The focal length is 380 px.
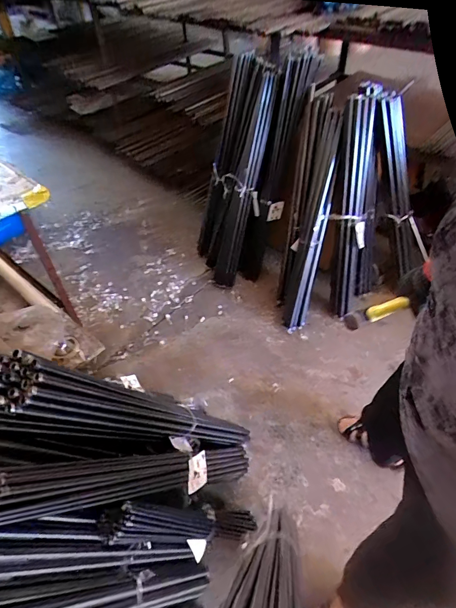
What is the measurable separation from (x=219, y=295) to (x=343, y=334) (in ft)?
1.879

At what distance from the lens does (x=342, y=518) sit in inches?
44.41

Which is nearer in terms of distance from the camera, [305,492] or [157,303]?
[305,492]

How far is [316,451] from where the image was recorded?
1.255m

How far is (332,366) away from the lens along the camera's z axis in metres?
1.467

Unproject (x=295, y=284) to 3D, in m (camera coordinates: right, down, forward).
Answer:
(0.286, -0.084, 1.594)

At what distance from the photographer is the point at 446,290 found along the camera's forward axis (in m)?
0.297

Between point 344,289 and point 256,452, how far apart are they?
2.534 ft

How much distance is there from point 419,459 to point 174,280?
1.520m

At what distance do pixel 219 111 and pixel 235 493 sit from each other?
1815 millimetres

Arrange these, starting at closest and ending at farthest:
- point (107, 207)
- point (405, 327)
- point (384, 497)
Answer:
point (384, 497) → point (405, 327) → point (107, 207)

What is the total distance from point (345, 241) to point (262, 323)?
47.8cm

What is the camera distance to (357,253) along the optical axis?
152.7 centimetres

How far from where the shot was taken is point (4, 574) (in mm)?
508

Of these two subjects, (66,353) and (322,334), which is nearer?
(66,353)

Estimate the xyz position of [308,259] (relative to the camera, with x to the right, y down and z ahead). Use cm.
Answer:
(32.7, -17.9, 153.3)

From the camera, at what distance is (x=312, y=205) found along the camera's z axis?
4.805 ft

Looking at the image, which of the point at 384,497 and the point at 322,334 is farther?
the point at 322,334

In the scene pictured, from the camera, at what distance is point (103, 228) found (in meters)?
2.116

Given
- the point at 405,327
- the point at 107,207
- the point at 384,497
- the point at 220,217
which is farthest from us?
the point at 107,207

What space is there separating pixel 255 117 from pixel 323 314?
34.15 inches

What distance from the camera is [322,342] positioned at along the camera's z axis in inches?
61.38

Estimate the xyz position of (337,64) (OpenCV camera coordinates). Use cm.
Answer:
(63.3, -138.8, 219.0)
